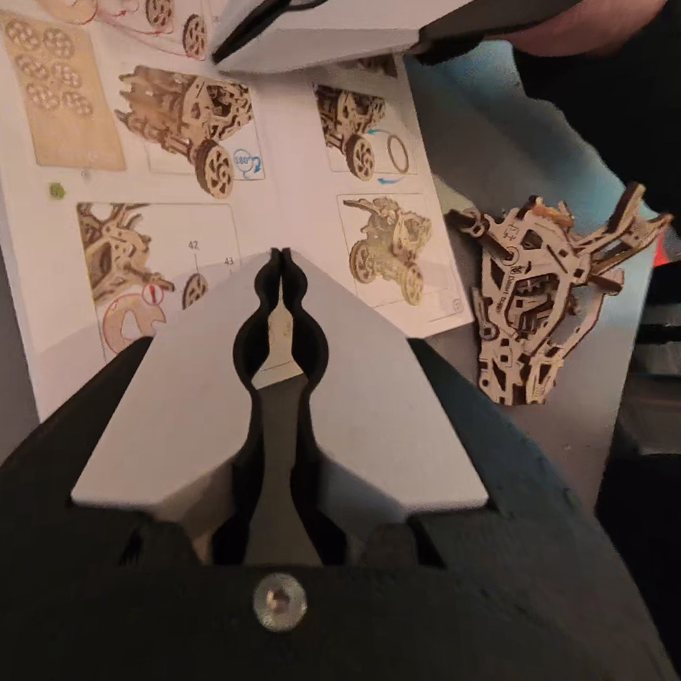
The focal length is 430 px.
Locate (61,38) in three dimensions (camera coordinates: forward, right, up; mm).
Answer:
(101, -76, 82)

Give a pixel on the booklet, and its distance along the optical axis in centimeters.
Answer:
(269, 132), 15.0 centimeters

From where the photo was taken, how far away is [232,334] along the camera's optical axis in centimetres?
9.4

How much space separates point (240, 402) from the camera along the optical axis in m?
0.079

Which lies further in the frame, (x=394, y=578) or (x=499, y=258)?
(x=499, y=258)

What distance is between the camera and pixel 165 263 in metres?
0.123

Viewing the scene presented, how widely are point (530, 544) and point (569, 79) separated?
0.256 metres

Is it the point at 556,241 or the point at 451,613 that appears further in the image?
the point at 556,241

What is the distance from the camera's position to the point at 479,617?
0.054m

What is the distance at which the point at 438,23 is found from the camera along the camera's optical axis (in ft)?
0.412

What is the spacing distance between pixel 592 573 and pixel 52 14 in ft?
0.537

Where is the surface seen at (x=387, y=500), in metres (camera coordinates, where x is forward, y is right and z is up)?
(0.068, 0.006, -0.023)

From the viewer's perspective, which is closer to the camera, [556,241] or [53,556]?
[53,556]

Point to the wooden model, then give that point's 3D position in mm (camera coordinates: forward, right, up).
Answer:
(542, 300), at (223, 95, 22)

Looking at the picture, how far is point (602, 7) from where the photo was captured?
0.176 metres

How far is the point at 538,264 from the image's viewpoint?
0.711ft

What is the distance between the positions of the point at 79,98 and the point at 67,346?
0.068 meters

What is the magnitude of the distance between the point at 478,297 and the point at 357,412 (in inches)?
6.70

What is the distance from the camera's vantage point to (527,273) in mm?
219
